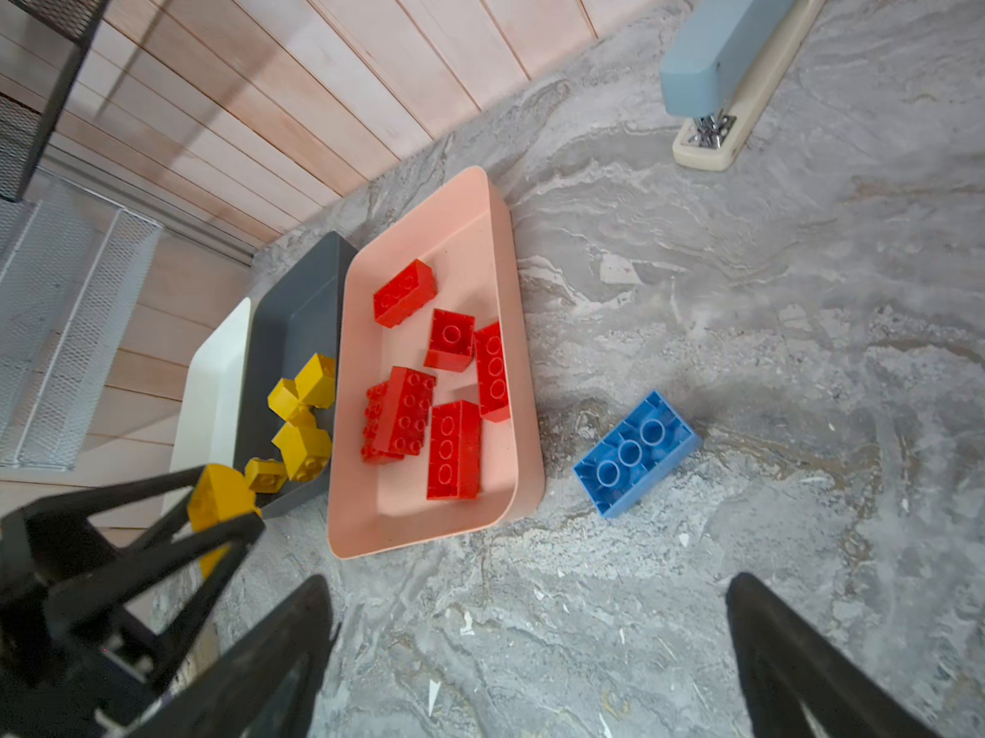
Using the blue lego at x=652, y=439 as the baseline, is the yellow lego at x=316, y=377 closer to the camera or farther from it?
farther

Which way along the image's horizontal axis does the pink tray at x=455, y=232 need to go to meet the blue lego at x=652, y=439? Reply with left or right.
right

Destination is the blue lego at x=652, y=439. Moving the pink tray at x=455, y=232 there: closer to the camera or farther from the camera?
closer

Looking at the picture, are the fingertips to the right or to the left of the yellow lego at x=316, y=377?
right

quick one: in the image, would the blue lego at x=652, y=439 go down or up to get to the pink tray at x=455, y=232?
up

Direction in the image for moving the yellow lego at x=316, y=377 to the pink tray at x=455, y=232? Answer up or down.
up

